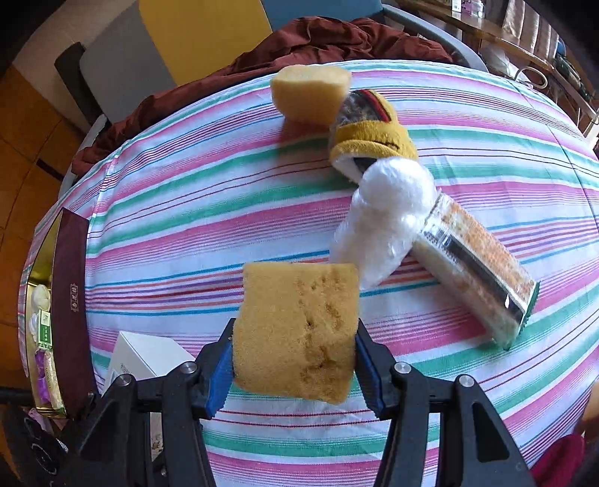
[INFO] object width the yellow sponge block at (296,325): 5 cm
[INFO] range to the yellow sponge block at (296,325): 10 cm
